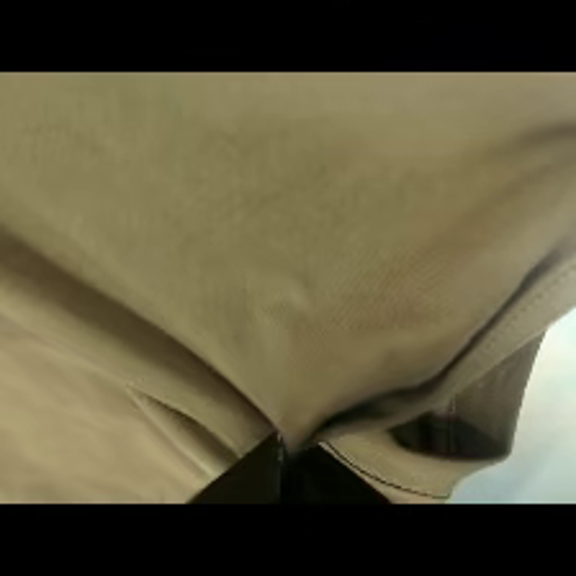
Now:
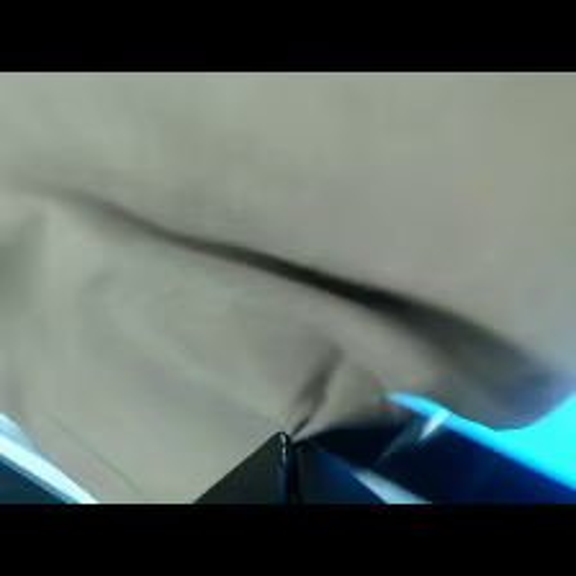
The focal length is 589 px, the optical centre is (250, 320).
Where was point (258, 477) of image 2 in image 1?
on the gripper
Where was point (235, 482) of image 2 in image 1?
on the gripper
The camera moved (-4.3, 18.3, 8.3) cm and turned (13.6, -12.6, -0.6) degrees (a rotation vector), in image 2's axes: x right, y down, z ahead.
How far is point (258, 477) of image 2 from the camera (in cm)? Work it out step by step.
In image 1: it moves with the camera, so can't triangulate
Depth ≈ 15.1 cm
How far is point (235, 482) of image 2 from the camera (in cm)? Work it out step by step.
In image 1: it moves with the camera, so can't triangulate
Depth ≈ 14.8 cm
